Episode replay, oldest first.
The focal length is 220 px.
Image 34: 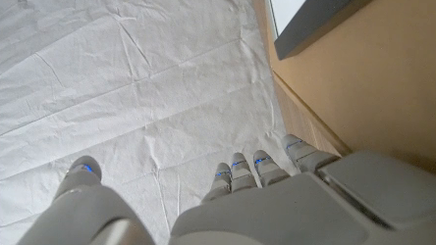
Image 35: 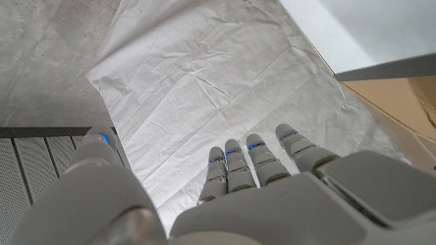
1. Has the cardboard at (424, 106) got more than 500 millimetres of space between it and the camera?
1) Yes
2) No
2)
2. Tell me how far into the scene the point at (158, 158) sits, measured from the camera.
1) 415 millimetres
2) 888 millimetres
2)
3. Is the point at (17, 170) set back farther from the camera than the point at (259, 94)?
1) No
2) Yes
2)
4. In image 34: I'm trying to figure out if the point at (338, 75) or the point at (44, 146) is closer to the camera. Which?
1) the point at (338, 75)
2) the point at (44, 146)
1)
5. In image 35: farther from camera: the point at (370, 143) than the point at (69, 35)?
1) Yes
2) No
2)
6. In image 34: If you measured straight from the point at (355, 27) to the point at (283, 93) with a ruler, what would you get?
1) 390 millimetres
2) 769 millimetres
1)
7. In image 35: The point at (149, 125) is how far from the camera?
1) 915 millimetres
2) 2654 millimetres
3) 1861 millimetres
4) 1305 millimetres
1)
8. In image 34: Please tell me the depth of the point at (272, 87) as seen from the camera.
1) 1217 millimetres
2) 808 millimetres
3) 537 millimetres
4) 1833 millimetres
3)
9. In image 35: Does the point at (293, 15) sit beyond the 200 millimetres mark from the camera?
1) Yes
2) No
1)
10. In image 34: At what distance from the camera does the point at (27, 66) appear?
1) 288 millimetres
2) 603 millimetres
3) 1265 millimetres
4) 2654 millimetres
2)
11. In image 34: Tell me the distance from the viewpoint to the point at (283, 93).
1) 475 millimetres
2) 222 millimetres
1)
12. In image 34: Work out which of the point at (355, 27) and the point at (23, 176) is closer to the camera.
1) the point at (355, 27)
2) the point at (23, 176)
1)
